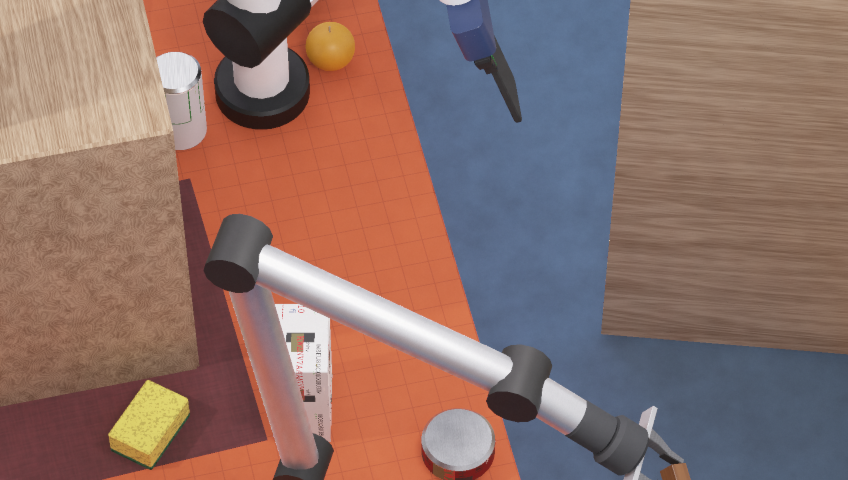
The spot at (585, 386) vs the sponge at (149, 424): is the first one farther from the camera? yes
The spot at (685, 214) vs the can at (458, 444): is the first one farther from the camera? yes
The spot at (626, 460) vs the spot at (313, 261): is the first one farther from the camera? no
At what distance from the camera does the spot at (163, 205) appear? around 3.24 m
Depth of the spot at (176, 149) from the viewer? around 3.69 m
